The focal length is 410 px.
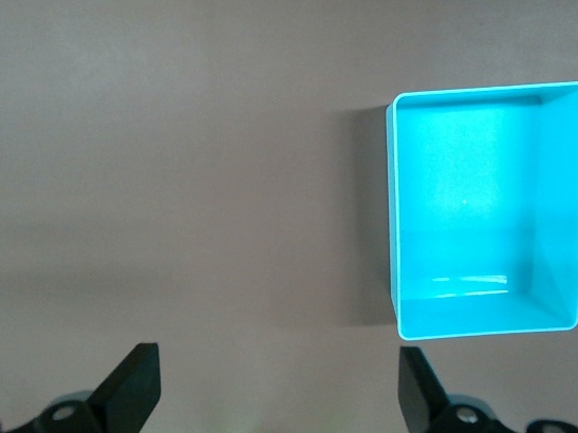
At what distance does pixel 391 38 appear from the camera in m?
0.55

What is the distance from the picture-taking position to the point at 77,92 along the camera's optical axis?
0.59 m

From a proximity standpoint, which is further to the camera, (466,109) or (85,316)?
(85,316)

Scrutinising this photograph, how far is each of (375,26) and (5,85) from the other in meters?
0.52

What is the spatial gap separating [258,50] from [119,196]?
0.970ft

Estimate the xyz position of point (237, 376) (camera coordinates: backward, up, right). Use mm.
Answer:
(-685, -264, -85)

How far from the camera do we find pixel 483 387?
2.190 feet

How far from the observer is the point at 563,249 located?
1.771ft

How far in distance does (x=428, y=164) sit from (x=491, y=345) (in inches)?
12.58

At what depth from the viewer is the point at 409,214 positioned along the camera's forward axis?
60.5 centimetres

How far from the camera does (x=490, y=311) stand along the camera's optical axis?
58.3 cm

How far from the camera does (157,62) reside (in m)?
0.57

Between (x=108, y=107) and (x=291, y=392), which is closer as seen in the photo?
(x=108, y=107)

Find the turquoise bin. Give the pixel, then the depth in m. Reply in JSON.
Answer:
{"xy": [565, 204], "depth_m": 0.525}

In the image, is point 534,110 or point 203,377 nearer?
point 534,110

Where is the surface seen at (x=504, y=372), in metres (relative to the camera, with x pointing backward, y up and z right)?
(-0.659, -0.258, 0.356)

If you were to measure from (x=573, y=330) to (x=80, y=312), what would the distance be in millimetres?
791

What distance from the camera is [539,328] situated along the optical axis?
1.730 feet
